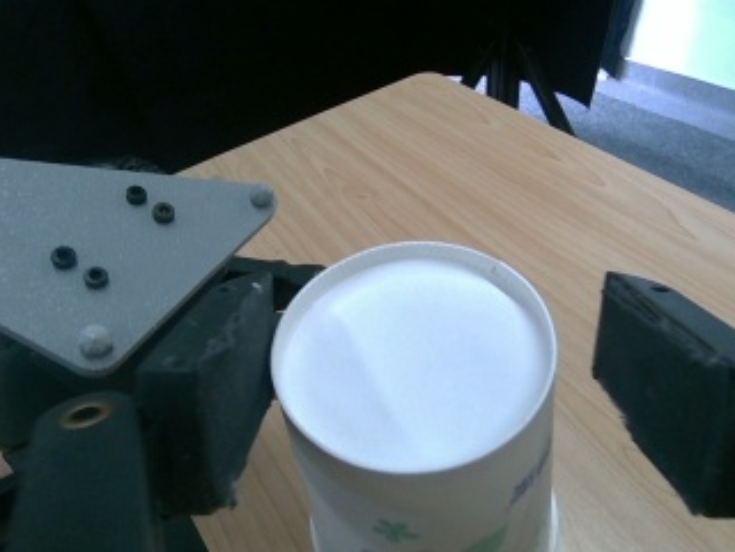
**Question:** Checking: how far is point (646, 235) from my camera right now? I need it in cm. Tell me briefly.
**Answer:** Depth: 35.9 centimetres.

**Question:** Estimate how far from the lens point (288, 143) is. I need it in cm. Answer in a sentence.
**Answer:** It's roughly 53.0 centimetres from the lens.

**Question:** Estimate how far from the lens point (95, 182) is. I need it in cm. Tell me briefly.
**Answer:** Close to 11.2 centimetres.

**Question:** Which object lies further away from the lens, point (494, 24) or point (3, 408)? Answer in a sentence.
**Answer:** Point (494, 24) is further away.

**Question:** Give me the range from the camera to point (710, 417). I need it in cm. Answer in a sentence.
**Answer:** Its depth is about 6.9 centimetres.

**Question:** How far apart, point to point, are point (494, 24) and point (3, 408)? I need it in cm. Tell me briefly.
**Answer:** 156.6 centimetres

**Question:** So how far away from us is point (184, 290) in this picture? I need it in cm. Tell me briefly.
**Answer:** Around 10.8 centimetres.

